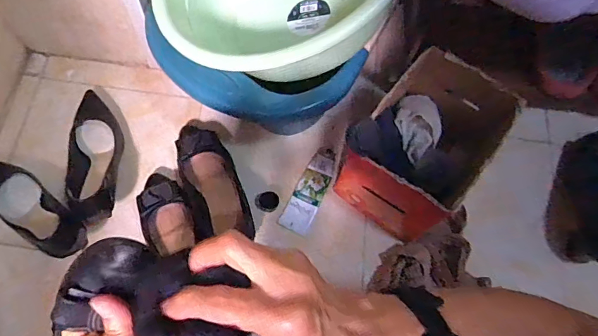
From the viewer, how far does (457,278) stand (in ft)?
2.086

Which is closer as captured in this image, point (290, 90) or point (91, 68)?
point (290, 90)

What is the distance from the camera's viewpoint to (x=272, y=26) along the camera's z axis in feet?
2.163

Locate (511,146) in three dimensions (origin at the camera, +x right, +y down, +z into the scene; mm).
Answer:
(337, -35, 716)

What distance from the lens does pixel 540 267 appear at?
710mm

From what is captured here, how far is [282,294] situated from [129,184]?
511 mm

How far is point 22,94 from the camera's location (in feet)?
2.364

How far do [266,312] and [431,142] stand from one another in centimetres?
44.3

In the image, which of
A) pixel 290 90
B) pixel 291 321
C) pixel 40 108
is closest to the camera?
pixel 291 321

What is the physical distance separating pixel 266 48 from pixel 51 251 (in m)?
0.434

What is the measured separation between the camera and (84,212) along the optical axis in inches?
22.68

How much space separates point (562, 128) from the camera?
80.1 centimetres

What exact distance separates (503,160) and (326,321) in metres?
0.556

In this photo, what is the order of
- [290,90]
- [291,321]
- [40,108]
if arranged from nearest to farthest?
[291,321] → [290,90] → [40,108]

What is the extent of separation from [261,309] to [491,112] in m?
0.510

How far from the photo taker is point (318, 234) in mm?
670

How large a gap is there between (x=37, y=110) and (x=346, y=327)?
2.225 feet

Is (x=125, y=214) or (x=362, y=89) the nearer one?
(x=125, y=214)

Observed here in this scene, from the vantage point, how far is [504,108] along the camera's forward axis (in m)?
0.605

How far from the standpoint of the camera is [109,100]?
2.360 feet

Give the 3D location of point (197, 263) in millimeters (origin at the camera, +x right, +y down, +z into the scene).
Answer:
(-62, 58, 257)

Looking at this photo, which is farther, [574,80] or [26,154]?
[574,80]

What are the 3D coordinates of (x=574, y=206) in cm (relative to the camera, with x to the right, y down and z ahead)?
(42.3, 5.8, 70.3)
